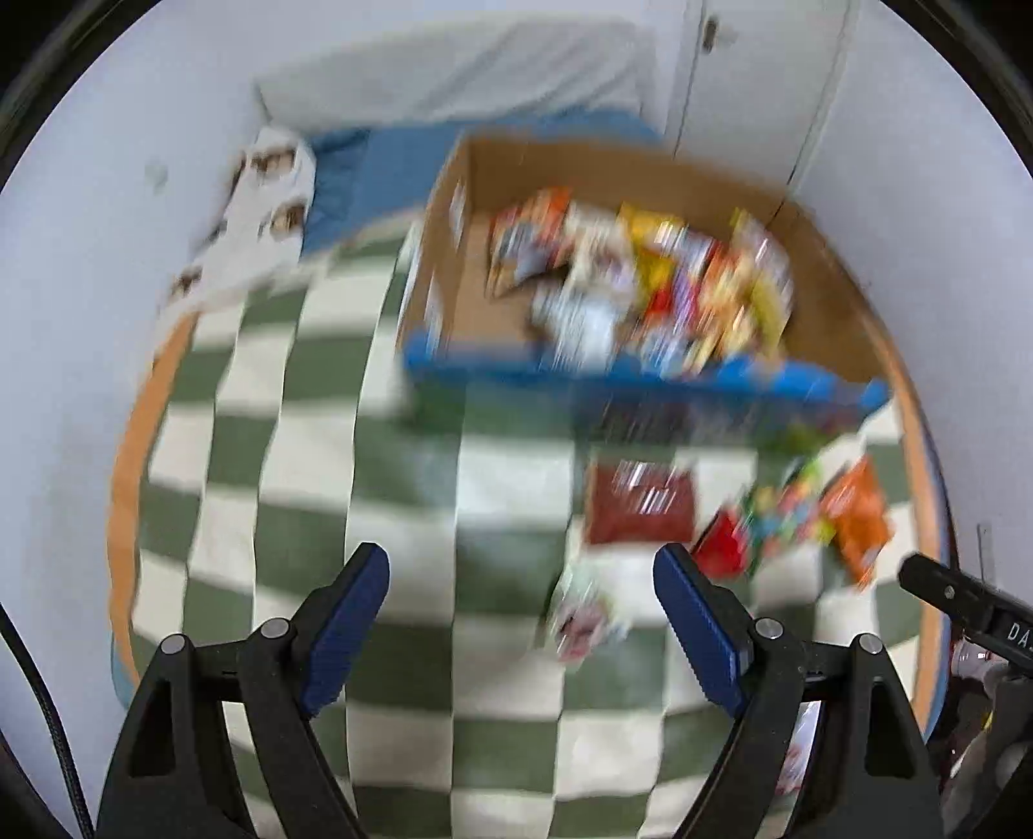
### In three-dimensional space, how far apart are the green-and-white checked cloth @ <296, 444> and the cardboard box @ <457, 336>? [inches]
Around 6.3 in, point to point.

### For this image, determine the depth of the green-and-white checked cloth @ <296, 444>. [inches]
Somewhere near 11.3 in.

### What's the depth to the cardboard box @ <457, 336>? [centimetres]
It's 31.6 cm away.

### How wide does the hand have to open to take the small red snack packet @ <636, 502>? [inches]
Around 2.3 in, I'd say.

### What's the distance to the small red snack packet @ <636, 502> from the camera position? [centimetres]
The small red snack packet @ <636, 502> sits about 28.0 cm away.

